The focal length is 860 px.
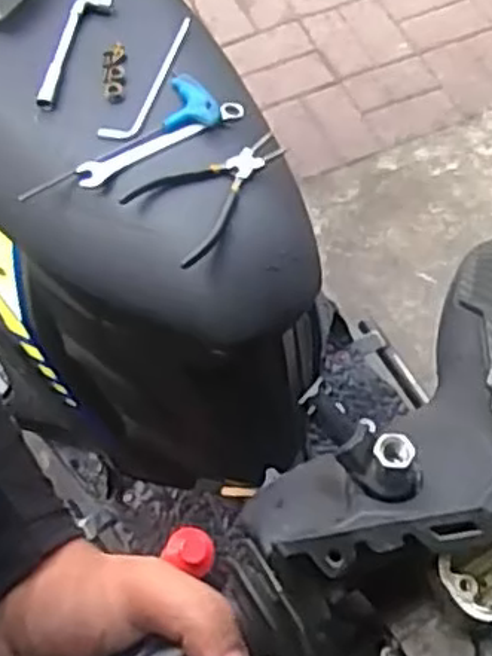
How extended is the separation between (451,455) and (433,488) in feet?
0.062

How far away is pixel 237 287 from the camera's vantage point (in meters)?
0.781

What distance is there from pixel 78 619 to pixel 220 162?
504 mm

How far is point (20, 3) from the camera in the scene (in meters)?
0.881

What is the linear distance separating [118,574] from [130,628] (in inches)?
0.79

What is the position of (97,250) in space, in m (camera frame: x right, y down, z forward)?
(-0.142, -0.074, 0.815)

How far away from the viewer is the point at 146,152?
0.805 meters

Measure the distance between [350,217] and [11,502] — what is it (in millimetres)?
1414

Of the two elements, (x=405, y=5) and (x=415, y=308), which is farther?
(x=405, y=5)

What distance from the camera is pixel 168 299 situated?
802mm

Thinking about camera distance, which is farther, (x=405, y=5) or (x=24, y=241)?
(x=405, y=5)

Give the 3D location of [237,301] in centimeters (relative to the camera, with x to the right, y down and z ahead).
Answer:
(-0.9, -2.6, 78.4)

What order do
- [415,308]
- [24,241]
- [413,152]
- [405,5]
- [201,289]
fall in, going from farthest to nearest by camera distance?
1. [405,5]
2. [413,152]
3. [415,308]
4. [24,241]
5. [201,289]

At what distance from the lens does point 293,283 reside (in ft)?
2.611

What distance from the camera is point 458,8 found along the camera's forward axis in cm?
200.0

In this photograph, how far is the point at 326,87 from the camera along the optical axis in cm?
187.6

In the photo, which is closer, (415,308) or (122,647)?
(122,647)

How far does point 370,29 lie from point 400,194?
1.558 feet

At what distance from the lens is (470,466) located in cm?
35.8

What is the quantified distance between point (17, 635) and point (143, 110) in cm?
56.6

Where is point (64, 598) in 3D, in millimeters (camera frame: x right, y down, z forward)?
(-74, 108, 364)

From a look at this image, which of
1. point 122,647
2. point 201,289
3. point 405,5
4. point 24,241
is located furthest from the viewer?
point 405,5

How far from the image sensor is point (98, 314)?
36.76 inches
